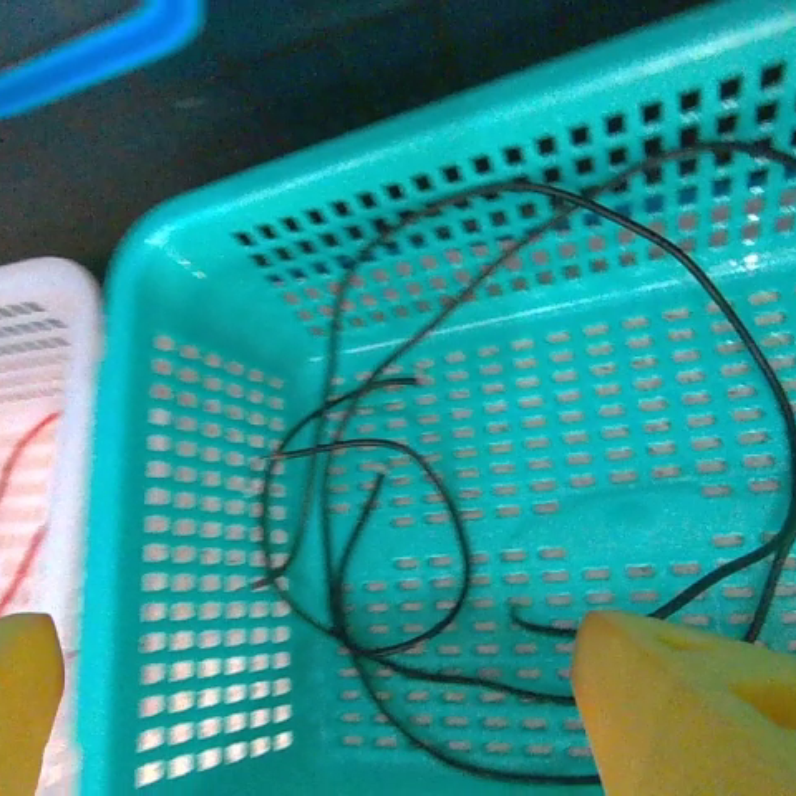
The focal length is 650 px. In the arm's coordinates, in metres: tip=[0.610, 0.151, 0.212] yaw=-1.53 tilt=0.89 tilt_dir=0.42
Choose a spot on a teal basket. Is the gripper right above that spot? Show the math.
Teal basket: at (592, 413)
Spot straight below the gripper: (519, 639)
Error right in the image ≈ 0.040 m
Error up in the image ≈ 0.086 m
Image right, in the arm's axes = (cos(yaw), sin(yaw)) = (cos(-1.53), sin(-1.53)) = (0.041, -0.999)
Image up, in the arm's axes = (-sin(yaw), cos(yaw)) = (0.999, 0.041)
Move = error right × image right + error up × image up = 0.040 × (0.041, -0.999) + 0.086 × (0.999, 0.041) = (0.088, -0.036) m
New position = tip + move = (0.610, 0.151) + (0.088, -0.036) = (0.698, 0.115) m
Distance to move = √(0.088² + (-0.036)²) = 0.095 m
Lined up (within 0.02 m)? 0.095 ≥ 0.02, so no
